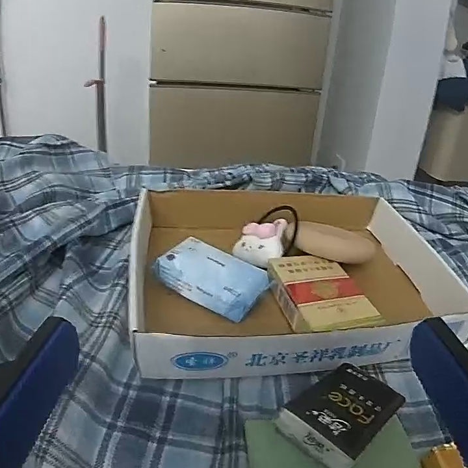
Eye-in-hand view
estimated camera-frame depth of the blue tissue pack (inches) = 11.0
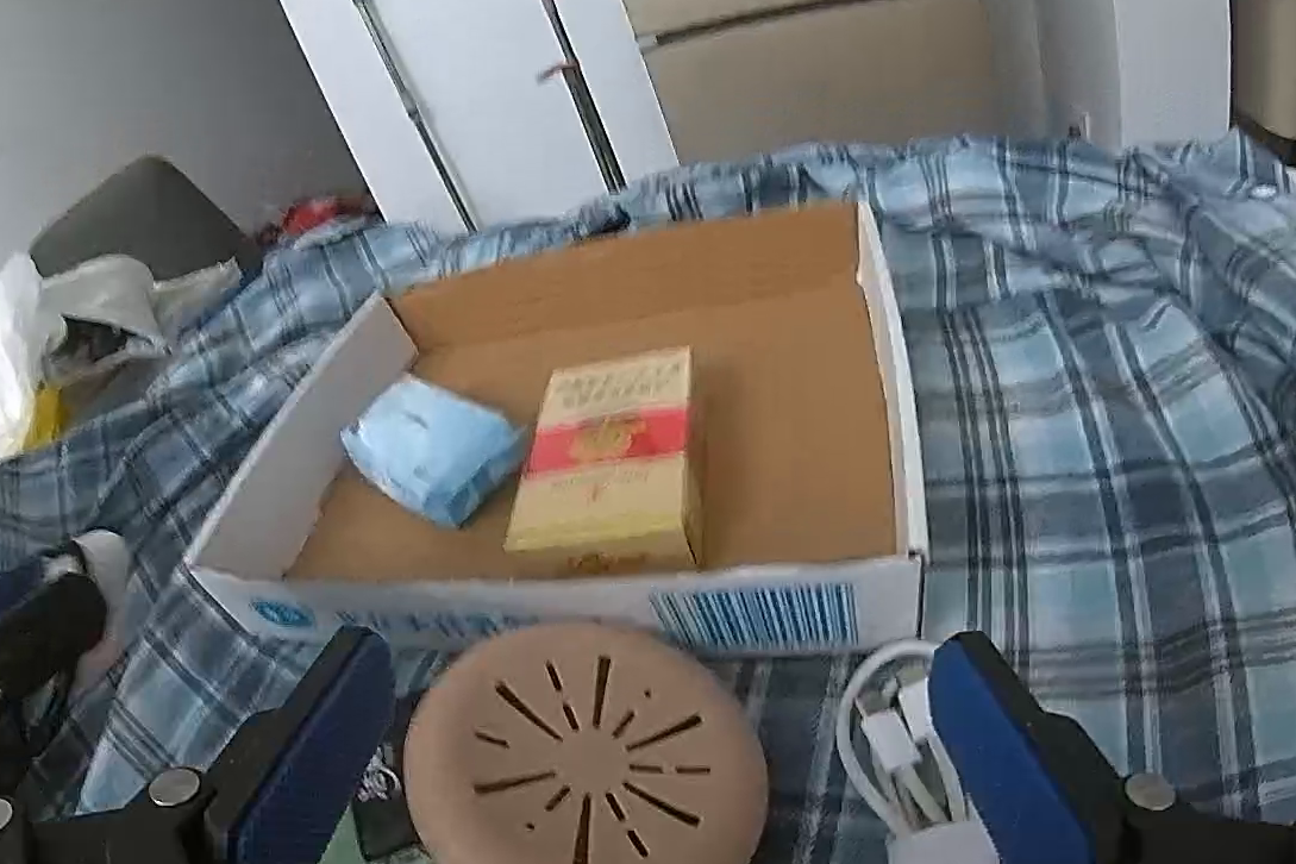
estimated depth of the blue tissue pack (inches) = 10.3
